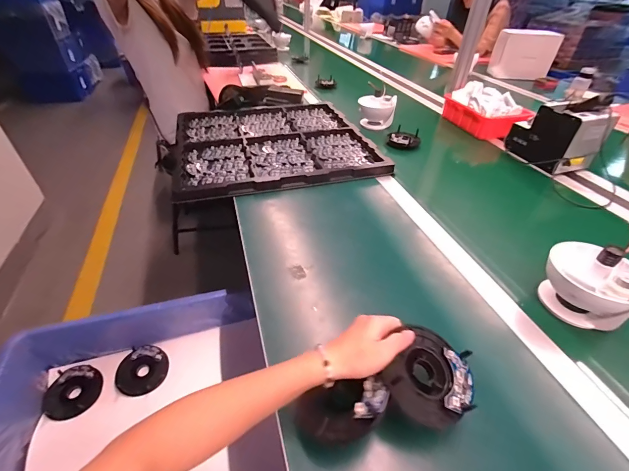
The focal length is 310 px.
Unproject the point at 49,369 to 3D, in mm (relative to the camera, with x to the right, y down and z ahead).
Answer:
(-556, 282, 651)

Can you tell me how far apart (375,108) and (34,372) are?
1096 mm

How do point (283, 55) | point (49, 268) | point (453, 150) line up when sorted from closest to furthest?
point (453, 150)
point (49, 268)
point (283, 55)

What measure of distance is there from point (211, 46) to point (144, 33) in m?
0.844

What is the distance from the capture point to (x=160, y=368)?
69.4 centimetres

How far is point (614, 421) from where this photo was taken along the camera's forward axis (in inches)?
14.30

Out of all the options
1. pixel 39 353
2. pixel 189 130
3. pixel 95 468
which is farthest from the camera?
pixel 189 130

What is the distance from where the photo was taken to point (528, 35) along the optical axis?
142.2 centimetres

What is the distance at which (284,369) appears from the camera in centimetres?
31.8

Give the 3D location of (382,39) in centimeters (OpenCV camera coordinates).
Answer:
(54.2, -156.2, 247.2)

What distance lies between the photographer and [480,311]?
490 millimetres

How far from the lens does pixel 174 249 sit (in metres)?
1.567

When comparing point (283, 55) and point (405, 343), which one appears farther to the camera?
point (283, 55)

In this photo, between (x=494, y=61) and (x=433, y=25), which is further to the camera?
(x=433, y=25)

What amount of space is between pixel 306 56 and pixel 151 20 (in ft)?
5.558

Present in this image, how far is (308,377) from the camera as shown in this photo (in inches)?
12.32

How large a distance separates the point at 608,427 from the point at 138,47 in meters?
1.434

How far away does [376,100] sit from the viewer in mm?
1001

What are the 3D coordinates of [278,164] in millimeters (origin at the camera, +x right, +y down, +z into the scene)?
(-90, -180, 782)

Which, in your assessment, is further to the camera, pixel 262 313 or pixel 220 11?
pixel 220 11

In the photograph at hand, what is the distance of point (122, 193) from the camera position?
193.0 cm

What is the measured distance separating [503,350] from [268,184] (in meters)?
0.540

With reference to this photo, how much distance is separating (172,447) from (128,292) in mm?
1443
